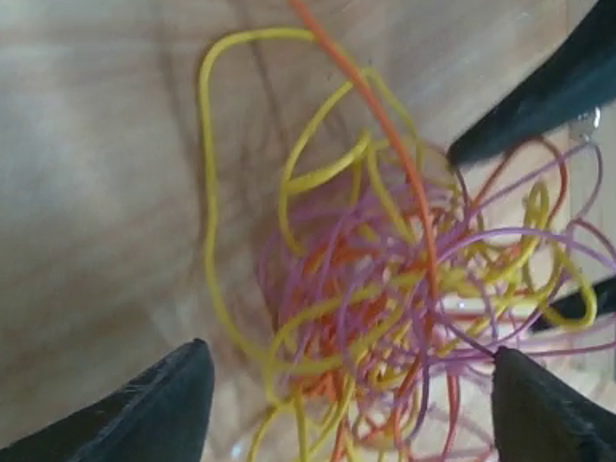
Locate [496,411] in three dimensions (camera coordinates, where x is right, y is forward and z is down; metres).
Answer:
(0.039, 0.140, 0.038)

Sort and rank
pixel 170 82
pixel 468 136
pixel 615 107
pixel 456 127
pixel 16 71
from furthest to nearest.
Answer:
pixel 615 107
pixel 456 127
pixel 468 136
pixel 170 82
pixel 16 71

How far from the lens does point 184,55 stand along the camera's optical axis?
0.146 meters

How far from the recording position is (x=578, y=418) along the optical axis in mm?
99

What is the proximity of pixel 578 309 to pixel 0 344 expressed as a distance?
0.122m

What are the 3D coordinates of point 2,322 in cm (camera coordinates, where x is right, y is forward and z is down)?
(-5.5, 12.8, 1.7)

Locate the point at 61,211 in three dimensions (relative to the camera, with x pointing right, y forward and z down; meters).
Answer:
(-0.046, 0.133, -0.003)

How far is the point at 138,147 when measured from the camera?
5.58 inches

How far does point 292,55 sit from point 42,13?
60 mm

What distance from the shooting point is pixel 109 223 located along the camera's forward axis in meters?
0.141

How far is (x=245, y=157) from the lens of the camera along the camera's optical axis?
16.2 cm

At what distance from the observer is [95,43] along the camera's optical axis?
0.432 ft

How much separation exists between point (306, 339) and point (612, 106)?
0.556 feet

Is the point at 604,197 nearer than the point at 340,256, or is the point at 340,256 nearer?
the point at 340,256

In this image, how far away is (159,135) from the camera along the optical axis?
14.5cm

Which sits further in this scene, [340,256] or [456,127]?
[456,127]

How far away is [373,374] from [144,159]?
0.273 feet

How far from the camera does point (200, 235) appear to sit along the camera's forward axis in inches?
6.20

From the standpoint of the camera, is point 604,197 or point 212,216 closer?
point 212,216

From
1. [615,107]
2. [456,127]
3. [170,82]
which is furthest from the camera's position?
[615,107]

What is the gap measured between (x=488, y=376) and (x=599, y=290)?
12.6cm

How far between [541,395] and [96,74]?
0.098 metres

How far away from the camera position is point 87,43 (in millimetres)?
131
